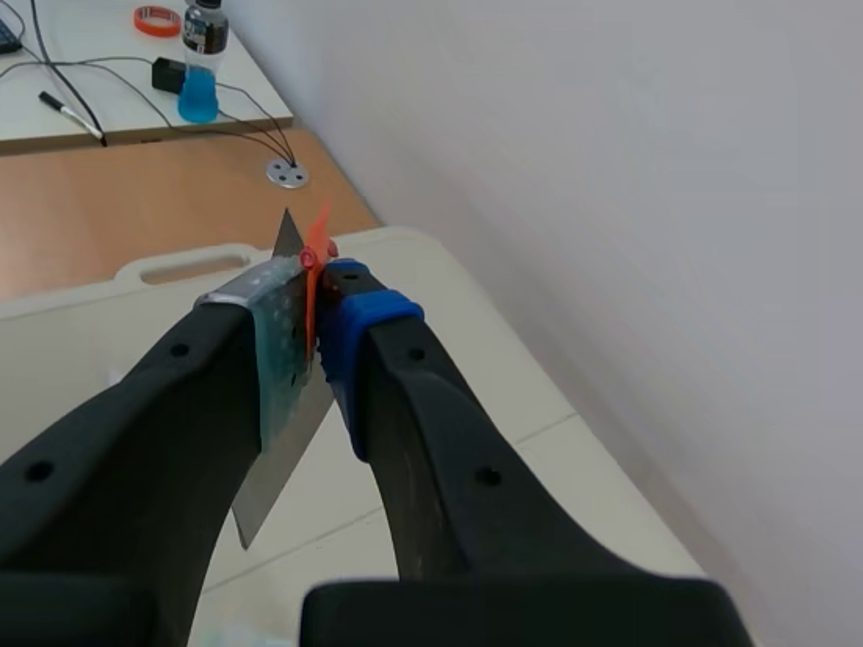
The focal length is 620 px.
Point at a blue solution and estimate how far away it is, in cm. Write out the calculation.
Position in the image: (198, 99)
Edge pixels: (195, 123), (203, 70)
Apparent size = sqrt((203 - 195)**2 + (123 - 70)**2) = 54 px
Physical size ~ 8.9 cm
Depth = focal length * physical size / apparent size = 620 * 8.9 / 54 = 102.2 cm
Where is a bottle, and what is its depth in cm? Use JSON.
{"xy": [204, 27], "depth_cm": 93.5}
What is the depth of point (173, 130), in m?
1.025
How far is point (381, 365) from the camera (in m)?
0.092
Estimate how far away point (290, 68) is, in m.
1.151
